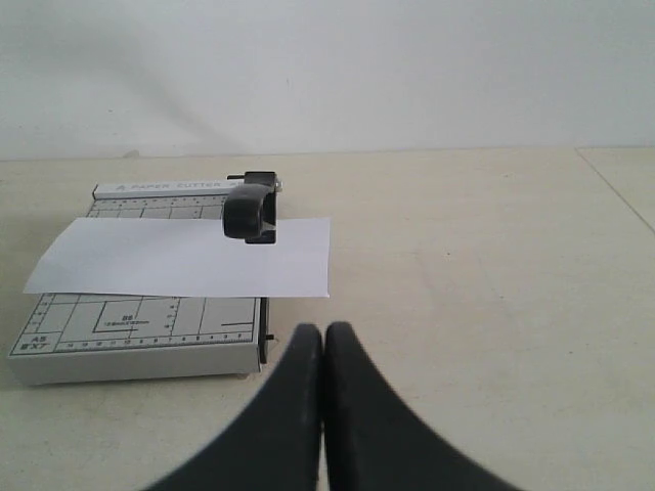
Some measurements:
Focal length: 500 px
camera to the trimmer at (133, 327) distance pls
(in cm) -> 38.2
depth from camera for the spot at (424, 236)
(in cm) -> 52.7
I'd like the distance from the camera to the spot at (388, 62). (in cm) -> 60.3
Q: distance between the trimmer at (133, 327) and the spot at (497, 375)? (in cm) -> 27.8
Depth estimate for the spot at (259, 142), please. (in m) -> 0.669
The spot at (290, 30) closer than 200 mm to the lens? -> No
